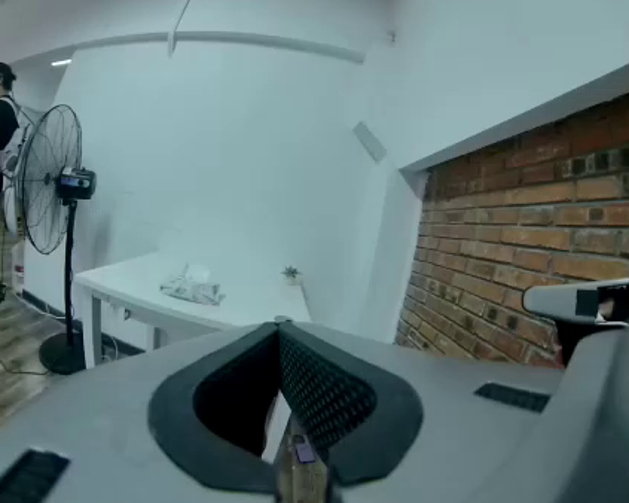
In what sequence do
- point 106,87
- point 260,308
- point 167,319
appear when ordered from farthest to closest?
point 106,87, point 260,308, point 167,319

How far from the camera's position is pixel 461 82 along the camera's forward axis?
0.591 m

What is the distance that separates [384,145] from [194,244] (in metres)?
1.101

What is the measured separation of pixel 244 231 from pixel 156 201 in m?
0.528

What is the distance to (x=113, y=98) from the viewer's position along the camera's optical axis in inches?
33.48

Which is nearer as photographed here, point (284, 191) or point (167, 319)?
point (167, 319)

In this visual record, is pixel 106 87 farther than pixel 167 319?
Yes

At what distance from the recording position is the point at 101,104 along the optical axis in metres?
0.838

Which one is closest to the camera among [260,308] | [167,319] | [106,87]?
[167,319]

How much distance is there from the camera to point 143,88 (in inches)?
34.71

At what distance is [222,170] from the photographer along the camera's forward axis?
1047 mm

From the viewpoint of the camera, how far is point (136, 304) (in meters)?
0.529

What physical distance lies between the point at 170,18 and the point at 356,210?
171.7 cm

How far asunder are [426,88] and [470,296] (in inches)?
33.30

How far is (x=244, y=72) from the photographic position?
98.1 cm

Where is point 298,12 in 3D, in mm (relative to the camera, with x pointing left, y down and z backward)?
(29, -1436, -914)

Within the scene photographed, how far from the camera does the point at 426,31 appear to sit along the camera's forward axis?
0.737 meters

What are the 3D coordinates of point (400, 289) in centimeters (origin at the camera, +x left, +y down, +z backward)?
(-42.4, 19.0, -111.3)

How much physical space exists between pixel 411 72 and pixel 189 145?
4.058ft

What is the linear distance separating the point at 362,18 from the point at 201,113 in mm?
1198

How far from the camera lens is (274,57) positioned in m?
0.994

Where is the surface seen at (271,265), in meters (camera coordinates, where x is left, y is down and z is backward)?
(0.221, 0.076, -1.156)

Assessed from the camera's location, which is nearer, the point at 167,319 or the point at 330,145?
the point at 167,319
